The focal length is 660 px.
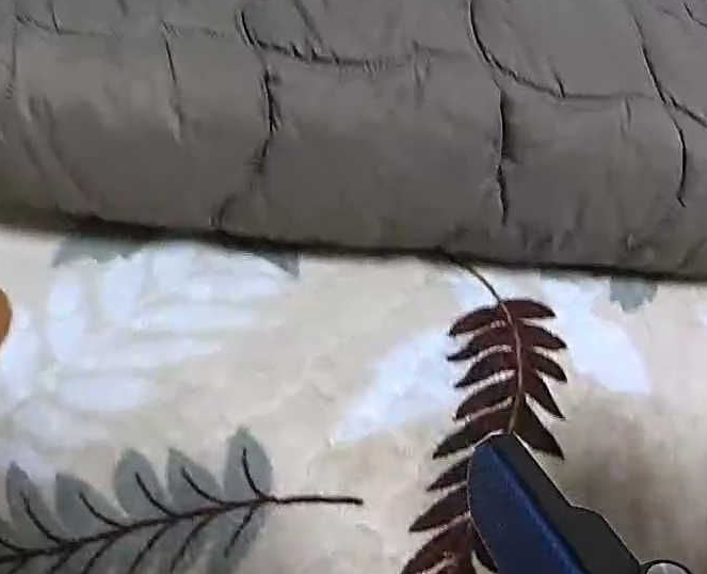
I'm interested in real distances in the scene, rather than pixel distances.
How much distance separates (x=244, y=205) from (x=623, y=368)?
196 millimetres

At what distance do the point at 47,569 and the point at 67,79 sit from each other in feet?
0.579

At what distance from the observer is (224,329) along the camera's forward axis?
26.8 cm

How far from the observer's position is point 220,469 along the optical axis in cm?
22.6

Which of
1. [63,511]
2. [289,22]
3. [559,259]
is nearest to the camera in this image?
[63,511]

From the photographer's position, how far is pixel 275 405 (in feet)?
0.816

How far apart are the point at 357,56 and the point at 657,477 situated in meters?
0.221

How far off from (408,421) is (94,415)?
121mm

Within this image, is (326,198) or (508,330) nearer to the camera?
(326,198)

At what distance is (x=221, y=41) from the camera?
235 mm

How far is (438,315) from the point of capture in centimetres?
29.8

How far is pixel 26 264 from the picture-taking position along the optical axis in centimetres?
26.6

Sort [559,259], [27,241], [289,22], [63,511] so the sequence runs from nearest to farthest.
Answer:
[63,511] < [289,22] < [27,241] < [559,259]

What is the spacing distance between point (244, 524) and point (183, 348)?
0.078m

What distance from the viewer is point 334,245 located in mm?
310

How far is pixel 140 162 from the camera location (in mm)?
236

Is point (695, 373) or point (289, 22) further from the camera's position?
point (695, 373)

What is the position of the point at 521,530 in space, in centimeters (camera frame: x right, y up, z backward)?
(2.9, -3.9, -10.0)

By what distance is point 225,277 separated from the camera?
0.285 meters

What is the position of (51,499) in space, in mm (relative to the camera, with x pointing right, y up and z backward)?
(-101, -76, -202)

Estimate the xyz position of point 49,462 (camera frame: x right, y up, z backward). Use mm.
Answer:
(-106, -65, -211)

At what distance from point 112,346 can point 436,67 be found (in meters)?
0.171

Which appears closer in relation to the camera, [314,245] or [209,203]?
[209,203]
